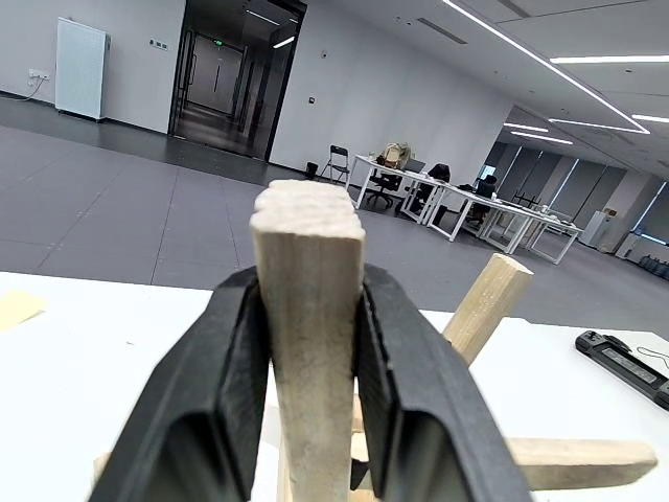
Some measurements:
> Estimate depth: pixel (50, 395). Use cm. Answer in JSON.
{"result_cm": 28.4}
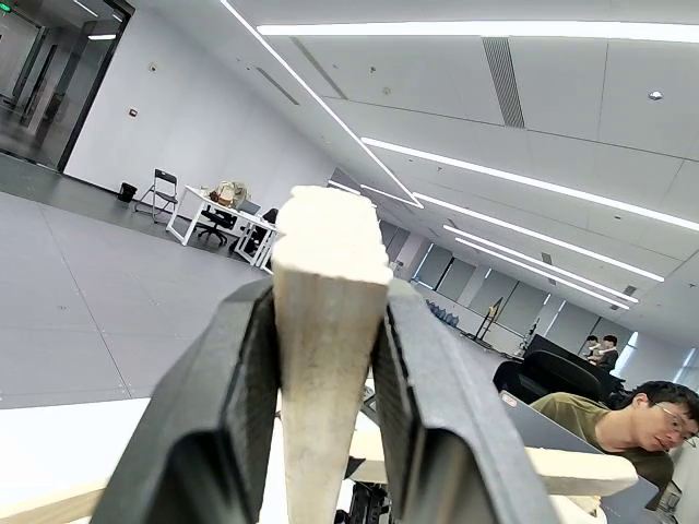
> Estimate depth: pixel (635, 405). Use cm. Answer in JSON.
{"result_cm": 114.6}
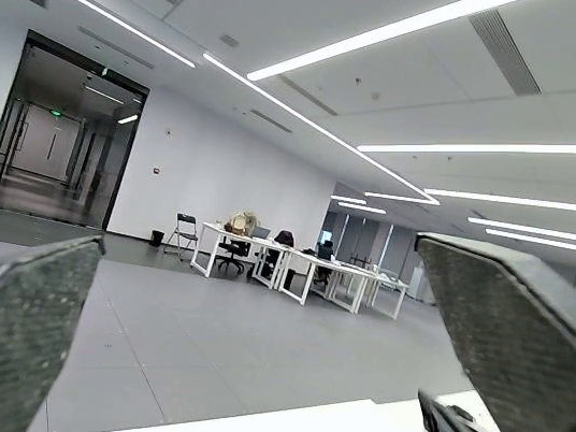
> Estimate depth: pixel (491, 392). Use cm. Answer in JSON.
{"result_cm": 6.7}
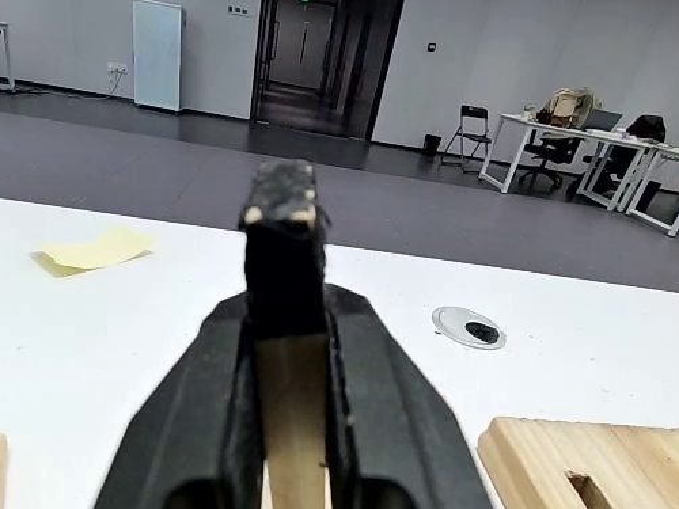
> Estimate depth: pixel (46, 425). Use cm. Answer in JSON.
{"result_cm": 18.3}
